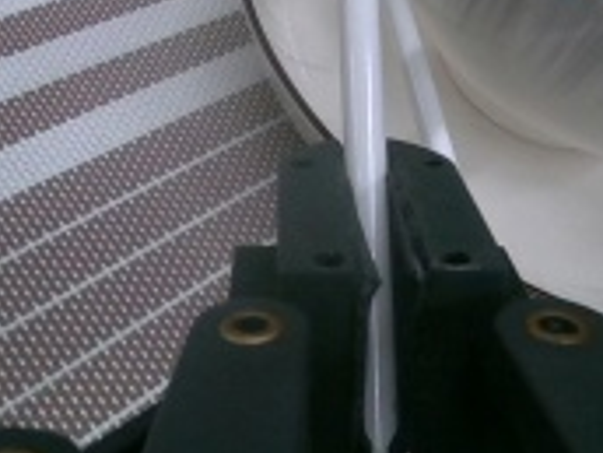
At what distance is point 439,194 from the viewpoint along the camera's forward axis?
3.63 inches

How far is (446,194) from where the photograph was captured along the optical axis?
0.09m

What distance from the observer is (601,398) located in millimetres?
63

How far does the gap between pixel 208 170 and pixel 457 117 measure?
0.217 ft

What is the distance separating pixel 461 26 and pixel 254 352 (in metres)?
0.11

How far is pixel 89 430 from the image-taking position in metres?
0.14

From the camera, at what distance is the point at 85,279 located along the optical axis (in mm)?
152

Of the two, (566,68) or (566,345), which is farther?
(566,68)

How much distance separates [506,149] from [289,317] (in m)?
0.14

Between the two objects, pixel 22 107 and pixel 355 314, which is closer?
pixel 355 314

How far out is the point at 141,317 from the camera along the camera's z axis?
152 mm

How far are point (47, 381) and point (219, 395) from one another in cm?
8.8

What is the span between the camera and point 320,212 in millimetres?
89

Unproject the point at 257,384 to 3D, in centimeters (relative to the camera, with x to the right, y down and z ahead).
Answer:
(-0.4, 1.3, 6.4)

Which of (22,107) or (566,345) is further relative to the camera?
(22,107)

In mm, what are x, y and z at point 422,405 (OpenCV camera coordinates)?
(13, 19, 82)

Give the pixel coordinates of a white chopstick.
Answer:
(352, 1)

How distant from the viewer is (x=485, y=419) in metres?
0.08
